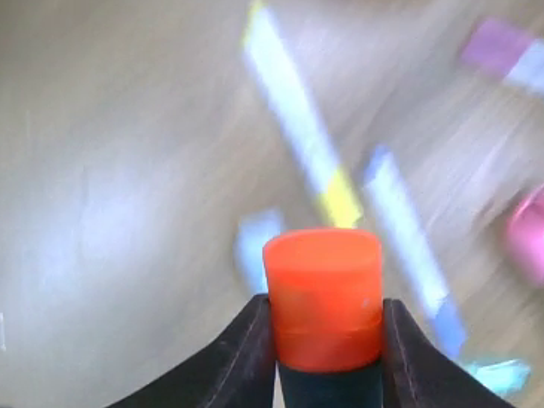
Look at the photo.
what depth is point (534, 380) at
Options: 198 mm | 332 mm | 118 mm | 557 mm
332 mm

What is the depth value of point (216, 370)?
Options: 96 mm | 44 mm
96 mm

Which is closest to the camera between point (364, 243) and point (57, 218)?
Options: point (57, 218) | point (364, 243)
point (364, 243)

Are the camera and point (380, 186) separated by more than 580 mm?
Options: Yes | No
No

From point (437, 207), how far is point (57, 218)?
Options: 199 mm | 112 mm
199 mm

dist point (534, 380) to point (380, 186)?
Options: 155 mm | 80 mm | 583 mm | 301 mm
155 mm

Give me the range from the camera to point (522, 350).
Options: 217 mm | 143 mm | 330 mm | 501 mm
330 mm

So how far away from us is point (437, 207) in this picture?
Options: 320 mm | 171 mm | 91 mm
320 mm

